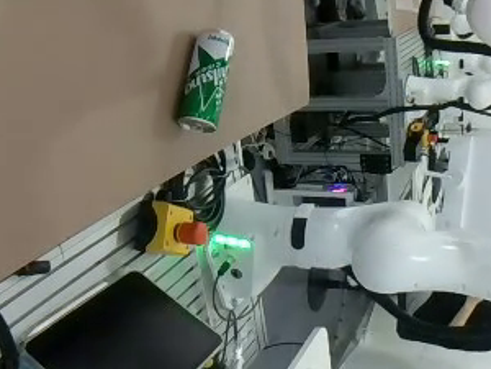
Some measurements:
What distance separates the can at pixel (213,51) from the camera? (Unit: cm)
Approx. 73.5 cm
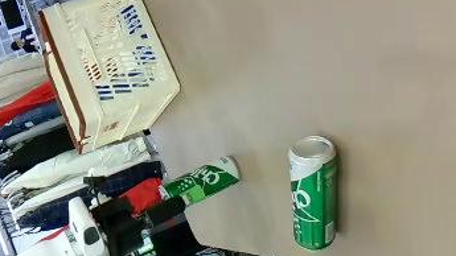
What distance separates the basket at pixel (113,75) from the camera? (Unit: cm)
Approx. 88.1 cm
